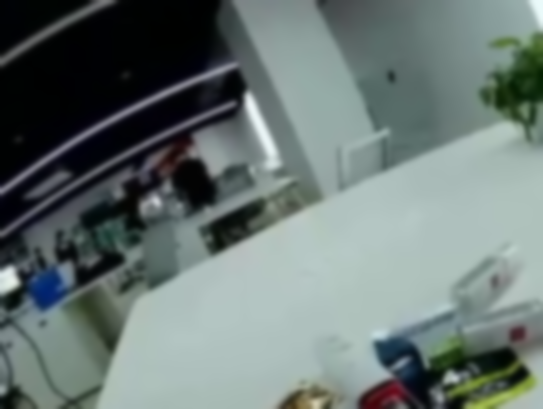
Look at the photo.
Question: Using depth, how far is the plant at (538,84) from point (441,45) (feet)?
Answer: ~7.4 ft

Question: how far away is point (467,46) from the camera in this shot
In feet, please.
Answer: ~7.9 ft

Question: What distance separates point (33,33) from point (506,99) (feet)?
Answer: ~10.3 ft

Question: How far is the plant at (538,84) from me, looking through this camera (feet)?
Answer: ~2.5 ft

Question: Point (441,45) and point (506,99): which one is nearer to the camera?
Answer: point (506,99)

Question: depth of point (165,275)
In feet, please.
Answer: ~6.8 ft

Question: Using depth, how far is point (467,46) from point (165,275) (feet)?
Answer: ~9.2 ft

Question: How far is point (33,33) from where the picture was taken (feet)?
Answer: ~7.3 ft

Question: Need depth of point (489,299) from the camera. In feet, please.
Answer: ~1.1 ft

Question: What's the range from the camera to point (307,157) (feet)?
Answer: ~9.9 ft

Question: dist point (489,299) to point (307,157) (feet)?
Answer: ~8.9 ft

